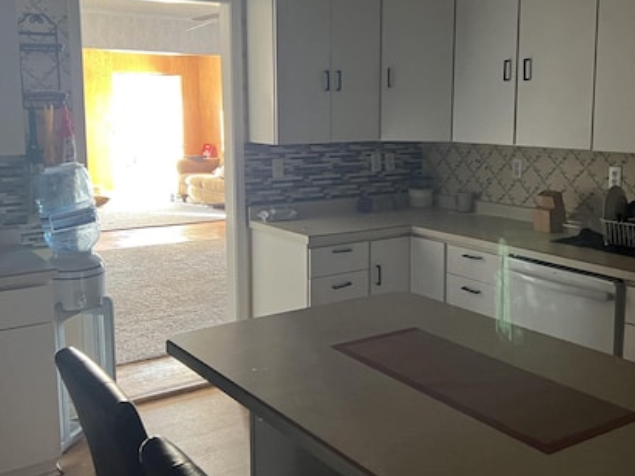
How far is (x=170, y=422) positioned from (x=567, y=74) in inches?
100

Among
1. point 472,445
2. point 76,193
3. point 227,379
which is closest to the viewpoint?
point 472,445

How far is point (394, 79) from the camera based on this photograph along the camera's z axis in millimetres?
3971

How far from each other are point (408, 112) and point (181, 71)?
9337 millimetres

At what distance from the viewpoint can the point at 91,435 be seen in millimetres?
1579

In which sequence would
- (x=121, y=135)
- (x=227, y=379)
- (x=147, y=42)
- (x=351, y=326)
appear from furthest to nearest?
(x=121, y=135), (x=147, y=42), (x=351, y=326), (x=227, y=379)

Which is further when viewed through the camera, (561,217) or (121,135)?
(121,135)

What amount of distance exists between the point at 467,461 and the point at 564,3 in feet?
8.65

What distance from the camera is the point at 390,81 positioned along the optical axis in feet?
13.1

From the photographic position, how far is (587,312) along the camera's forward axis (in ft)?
9.63

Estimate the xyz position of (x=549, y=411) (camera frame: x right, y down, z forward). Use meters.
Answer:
(0.48, 0.36, 1.48)

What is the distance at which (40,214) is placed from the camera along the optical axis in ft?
11.1

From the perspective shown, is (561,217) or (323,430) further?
(561,217)

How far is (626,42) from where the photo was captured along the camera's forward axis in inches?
119

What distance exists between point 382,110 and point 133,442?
9.51 feet

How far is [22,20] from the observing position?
3.25m

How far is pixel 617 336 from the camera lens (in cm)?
284

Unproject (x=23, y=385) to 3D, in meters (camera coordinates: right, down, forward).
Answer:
(-1.19, 0.59, 2.95)

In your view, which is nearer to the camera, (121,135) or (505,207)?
(505,207)

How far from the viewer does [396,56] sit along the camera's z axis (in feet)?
12.9

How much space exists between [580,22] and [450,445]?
2.51 metres

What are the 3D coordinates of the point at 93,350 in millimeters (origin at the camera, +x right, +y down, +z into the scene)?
(-1104, 551, 3584)

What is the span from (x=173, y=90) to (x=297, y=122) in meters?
9.26
